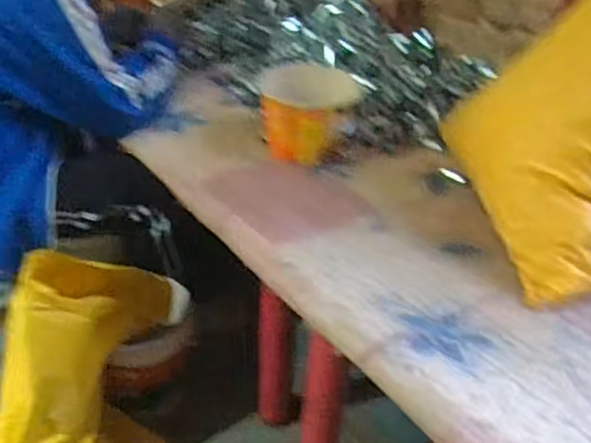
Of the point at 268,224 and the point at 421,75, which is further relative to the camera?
the point at 421,75

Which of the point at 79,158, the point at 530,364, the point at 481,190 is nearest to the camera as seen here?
the point at 530,364

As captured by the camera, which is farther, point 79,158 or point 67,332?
point 79,158

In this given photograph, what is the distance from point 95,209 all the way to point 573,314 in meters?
0.746

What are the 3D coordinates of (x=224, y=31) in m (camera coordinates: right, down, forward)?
(-0.160, -0.424, 1.374)

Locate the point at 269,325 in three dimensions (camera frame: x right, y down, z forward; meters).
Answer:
(-0.042, 0.169, 0.996)

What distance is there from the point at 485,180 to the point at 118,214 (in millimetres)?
618

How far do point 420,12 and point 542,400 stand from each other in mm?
876

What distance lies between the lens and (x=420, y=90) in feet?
3.606

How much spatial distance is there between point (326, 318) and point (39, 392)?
50.1cm

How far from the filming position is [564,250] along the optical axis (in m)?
0.680

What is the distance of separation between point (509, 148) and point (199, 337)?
2.793 feet

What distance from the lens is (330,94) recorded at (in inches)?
35.37

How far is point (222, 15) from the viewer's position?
56.12 inches

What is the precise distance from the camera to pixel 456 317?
66.5 centimetres

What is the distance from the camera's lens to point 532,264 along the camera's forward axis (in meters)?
0.689

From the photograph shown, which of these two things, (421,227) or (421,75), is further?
(421,75)

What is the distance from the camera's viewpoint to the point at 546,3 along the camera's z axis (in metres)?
1.006

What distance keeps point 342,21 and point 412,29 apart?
150mm

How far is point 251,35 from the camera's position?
4.342 ft

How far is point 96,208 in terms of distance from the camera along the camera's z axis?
104.2 cm

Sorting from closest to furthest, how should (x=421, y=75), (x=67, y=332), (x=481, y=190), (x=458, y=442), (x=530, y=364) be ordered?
(x=458, y=442), (x=530, y=364), (x=481, y=190), (x=67, y=332), (x=421, y=75)

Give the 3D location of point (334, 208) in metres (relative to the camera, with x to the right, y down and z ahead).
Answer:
(0.050, -0.017, 0.828)
